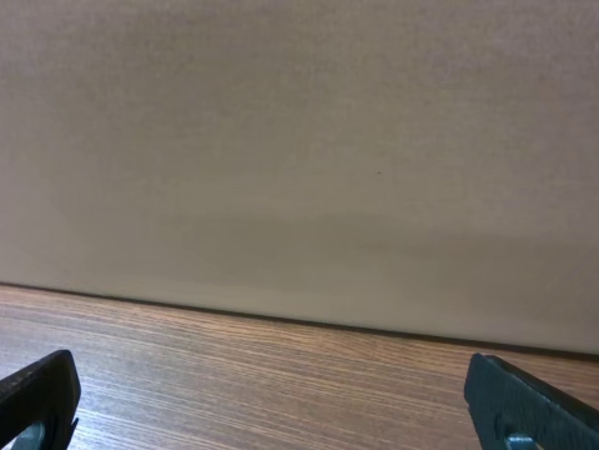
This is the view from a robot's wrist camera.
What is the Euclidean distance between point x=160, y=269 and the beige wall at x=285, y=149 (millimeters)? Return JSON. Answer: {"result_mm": 173}
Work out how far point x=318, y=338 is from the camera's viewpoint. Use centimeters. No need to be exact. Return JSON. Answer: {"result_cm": 35}
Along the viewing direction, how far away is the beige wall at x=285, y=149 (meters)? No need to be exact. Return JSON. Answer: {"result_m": 0.23}
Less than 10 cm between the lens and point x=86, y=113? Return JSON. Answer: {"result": false}
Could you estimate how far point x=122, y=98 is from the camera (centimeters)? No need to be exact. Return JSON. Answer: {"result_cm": 22}
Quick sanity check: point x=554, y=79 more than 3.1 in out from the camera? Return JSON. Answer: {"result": true}
